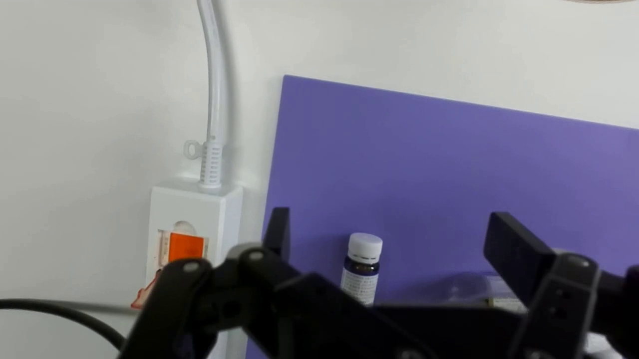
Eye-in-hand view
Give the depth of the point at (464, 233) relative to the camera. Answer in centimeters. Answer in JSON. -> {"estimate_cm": 25.4}
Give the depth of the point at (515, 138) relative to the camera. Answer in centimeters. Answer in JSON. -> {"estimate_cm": 24.0}
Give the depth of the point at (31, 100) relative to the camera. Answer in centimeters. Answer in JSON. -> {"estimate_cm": 25.5}
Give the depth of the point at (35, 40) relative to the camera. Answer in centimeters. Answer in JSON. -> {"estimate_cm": 24.7}
